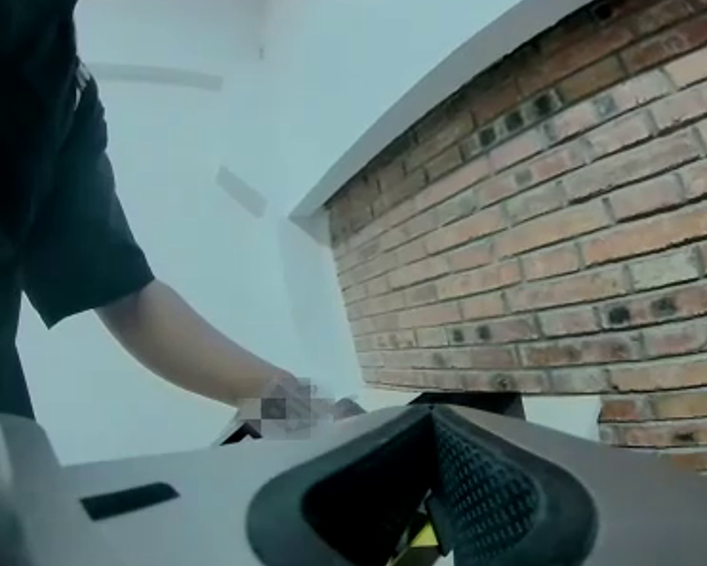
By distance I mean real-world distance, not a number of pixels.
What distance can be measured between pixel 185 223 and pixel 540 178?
1146 mm

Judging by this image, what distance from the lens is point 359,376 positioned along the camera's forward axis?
1.092 metres

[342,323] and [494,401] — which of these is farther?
[342,323]

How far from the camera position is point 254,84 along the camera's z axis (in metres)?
1.235

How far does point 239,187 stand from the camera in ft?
3.730

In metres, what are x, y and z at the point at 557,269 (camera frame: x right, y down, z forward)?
(0.365, -0.022, 0.433)

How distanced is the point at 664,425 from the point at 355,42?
1094mm

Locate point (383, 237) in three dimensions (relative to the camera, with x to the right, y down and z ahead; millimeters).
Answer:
(88, -137, 857)

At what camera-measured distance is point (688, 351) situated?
0.805 feet

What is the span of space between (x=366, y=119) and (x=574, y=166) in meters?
0.468

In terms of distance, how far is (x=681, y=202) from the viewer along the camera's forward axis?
0.776 ft

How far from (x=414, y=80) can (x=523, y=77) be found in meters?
0.220

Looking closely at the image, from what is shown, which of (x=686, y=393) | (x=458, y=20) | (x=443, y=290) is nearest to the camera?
(x=686, y=393)

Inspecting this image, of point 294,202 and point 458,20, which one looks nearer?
point 458,20

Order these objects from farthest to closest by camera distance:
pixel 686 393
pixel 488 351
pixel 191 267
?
pixel 191 267, pixel 488 351, pixel 686 393

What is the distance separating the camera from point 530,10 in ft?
0.954

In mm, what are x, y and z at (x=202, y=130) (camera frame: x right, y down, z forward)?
(-657, -611, 1121)

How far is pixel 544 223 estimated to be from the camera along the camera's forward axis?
1.453ft

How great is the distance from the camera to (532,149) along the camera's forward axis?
0.438 m

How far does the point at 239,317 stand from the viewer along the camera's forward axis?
106.9 centimetres

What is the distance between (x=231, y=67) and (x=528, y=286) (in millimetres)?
1566

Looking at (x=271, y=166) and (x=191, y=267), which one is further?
(x=271, y=166)

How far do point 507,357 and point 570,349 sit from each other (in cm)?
14.4
